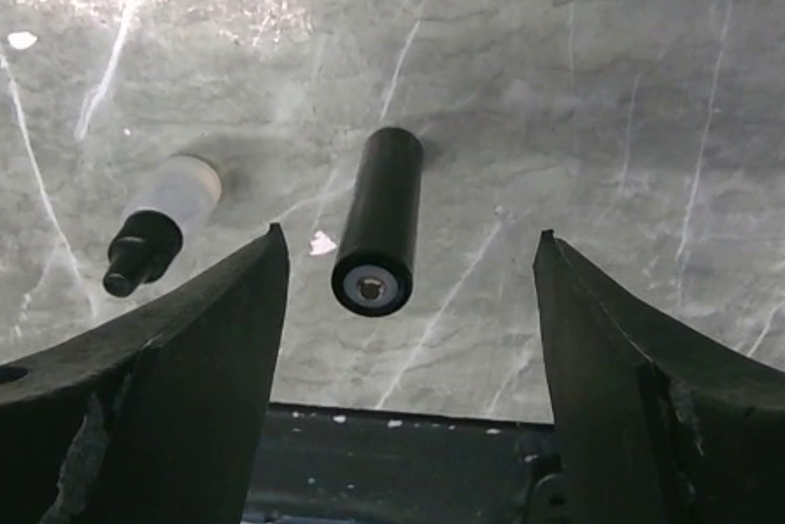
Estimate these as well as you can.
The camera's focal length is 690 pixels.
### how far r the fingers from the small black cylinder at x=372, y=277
Roughly 1.0 centimeters.

